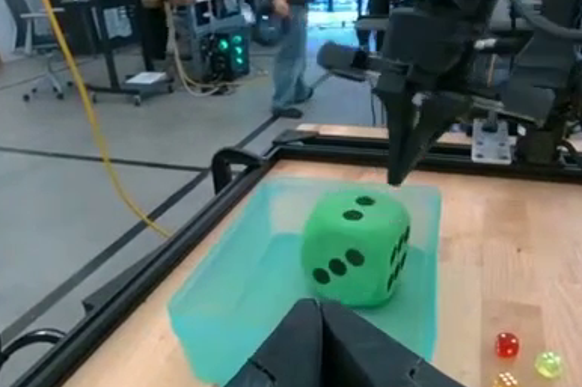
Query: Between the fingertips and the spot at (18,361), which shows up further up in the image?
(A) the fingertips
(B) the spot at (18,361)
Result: A
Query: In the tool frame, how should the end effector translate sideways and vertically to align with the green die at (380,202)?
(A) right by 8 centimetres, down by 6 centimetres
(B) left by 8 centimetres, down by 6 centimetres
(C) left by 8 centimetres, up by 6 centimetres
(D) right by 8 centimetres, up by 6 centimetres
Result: A
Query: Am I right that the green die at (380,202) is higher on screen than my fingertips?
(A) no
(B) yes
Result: B
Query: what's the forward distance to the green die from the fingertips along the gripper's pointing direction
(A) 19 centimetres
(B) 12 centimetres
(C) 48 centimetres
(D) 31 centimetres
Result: D
